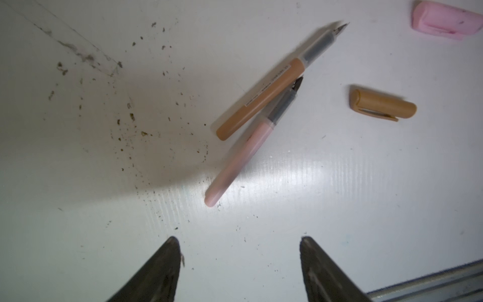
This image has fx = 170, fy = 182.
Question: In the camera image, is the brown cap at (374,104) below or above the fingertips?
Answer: above

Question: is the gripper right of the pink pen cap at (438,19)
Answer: no

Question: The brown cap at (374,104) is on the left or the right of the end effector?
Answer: right

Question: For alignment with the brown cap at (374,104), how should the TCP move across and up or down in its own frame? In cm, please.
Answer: right 10.9 centimeters; up 5.8 centimeters

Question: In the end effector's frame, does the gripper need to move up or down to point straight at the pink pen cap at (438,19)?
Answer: up

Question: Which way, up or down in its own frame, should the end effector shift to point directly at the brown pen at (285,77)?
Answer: up

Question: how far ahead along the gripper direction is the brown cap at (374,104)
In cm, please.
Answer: about 7.6 centimeters

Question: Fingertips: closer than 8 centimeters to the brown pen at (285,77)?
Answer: no

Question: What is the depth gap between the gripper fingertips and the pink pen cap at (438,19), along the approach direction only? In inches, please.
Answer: about 3.9 inches

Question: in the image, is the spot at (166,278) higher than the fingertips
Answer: no

